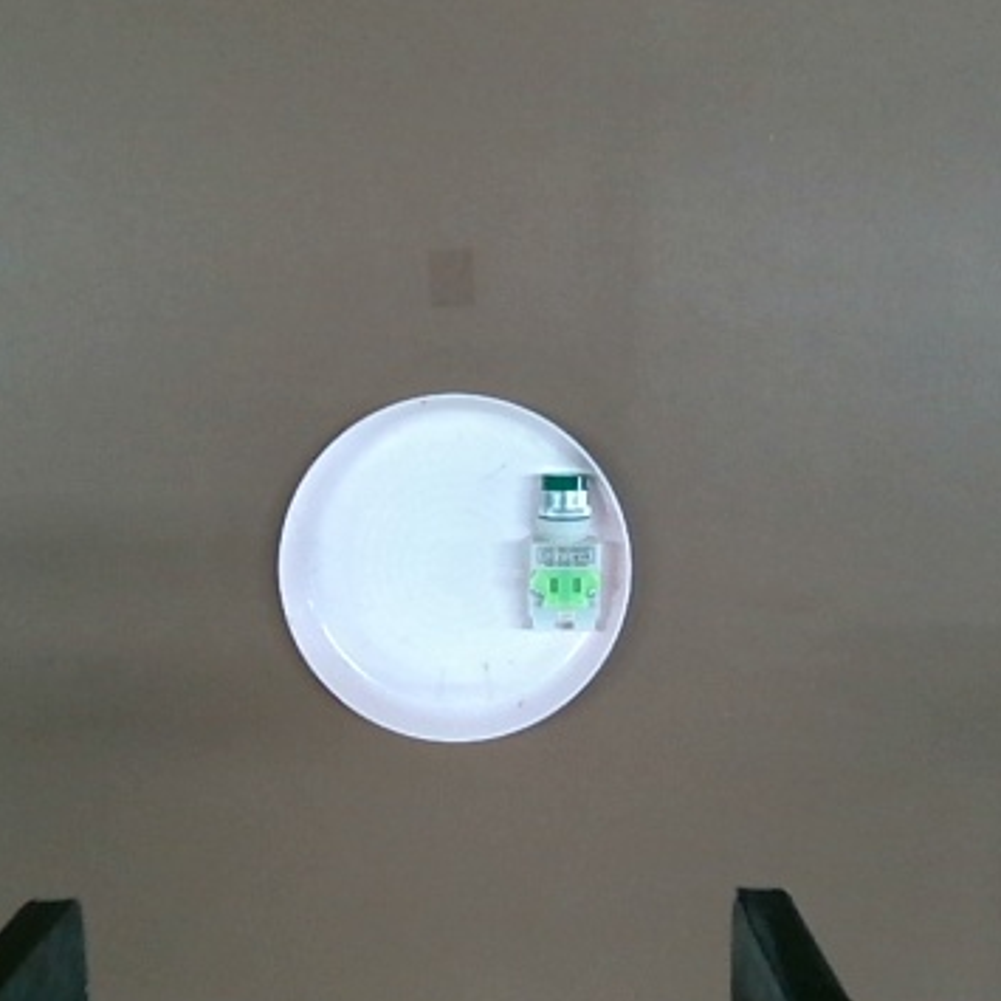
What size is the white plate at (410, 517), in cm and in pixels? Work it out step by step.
Actual size ≈ 18.6 cm
Opposite edges: (280, 568), (630, 568)
Size in the image = 630 - 280 = 350 px
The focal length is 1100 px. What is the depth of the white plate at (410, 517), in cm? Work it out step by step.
Depth = focal length * actual size / size in the image = 1100 * 18.6 / 350 = 58.5 cm
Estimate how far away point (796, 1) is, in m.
0.556
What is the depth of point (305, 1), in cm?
55.4
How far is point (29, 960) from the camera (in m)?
0.131
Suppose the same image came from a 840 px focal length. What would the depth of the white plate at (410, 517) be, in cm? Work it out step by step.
Depth = focal length * actual size / size in the image = 840 * 18.6 / 350 = 44.6 cm
